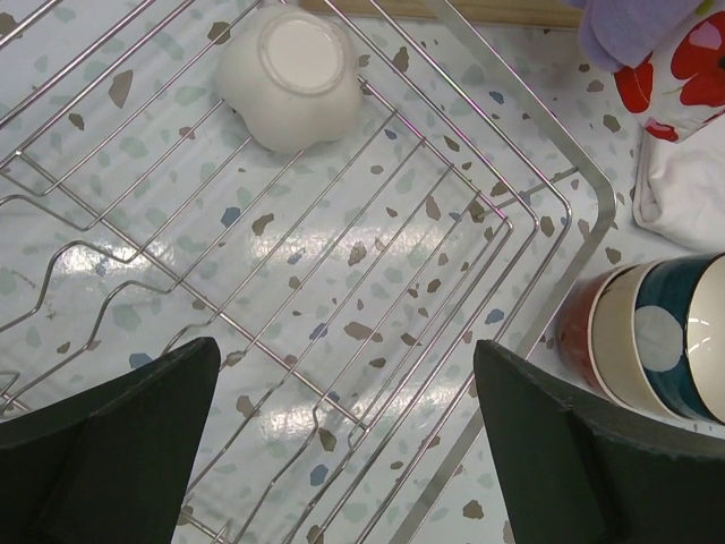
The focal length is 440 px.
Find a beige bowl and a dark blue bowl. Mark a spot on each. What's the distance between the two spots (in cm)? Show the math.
Beige bowl: pixel (617, 363), depth ≈ 30.0 cm
Dark blue bowl: pixel (665, 294), depth ≈ 27.7 cm
Offset across the image ≈ 5.1 cm
Depth offset = 30.0 − 27.7 = 2.3 cm
Total distance = √(offset across the image² + depth offset²) = √(5.1² + 2.3²) = 5.6 cm
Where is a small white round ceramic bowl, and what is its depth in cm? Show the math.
Location: (288, 70)
Edges: (242, 117), (346, 37)
Apparent size = √((346 − 242)² + (117 − 37)²) = 131 px
Actual size ≈ 8.5 cm
Depth = focal length × actual size ÷ apparent size = 440 × 8.5 ÷ 131 = 28.5 cm
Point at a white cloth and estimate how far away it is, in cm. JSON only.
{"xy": [681, 176], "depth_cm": 40.7}
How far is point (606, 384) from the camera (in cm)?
31.9
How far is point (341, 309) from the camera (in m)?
0.33
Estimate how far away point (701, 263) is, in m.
0.28
